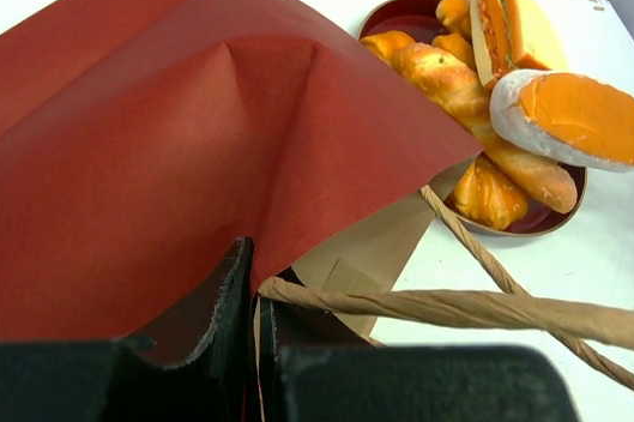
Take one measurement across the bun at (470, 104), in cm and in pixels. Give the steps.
True size ≈ 21.1 cm
Opposite edges: (409, 47), (575, 203)
Size in the image = √((575 - 409)² + (203 - 47)²) = 228 px
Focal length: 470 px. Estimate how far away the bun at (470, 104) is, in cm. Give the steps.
Depth = focal length × true size / size in the image = 470 × 21.1 / 228 = 43.5 cm
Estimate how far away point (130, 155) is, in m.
0.172
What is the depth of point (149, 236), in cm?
16.1
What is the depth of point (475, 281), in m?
0.426
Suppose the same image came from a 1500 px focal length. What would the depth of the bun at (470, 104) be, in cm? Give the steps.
Depth = focal length × true size / size in the image = 1500 × 21.1 / 228 = 138.8 cm
